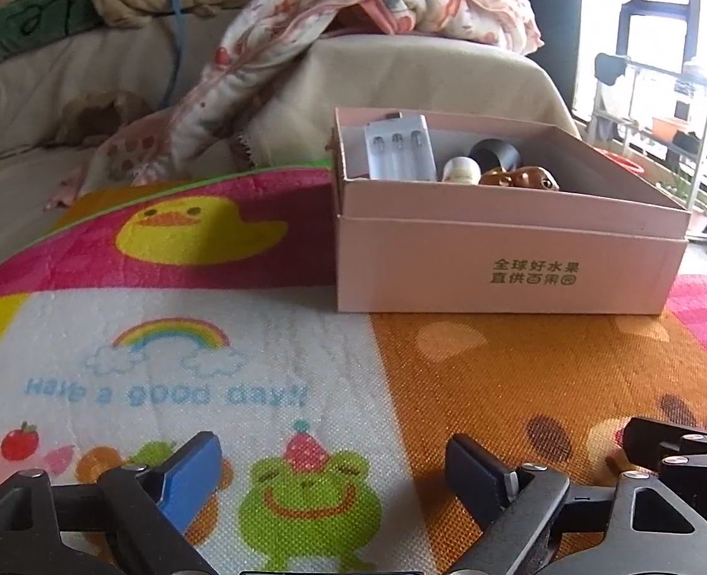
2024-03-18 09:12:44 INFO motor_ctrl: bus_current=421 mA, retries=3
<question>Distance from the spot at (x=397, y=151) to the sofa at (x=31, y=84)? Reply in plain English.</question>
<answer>~101 cm</answer>
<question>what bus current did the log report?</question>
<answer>The log reported a bus current of 421 mA.</answer>
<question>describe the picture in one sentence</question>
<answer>A gripper's black jaws reach over a colorful cartoon-print mat toward an open pink box with several small items in it, with a cream-covered sofa and a bright window area behind.</answer>
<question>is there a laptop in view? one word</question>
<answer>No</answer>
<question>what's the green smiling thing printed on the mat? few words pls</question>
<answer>a cartoon frog</answer>
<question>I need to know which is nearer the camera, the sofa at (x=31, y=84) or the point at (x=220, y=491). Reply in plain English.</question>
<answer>The point at (x=220, y=491) is in front.</answer>
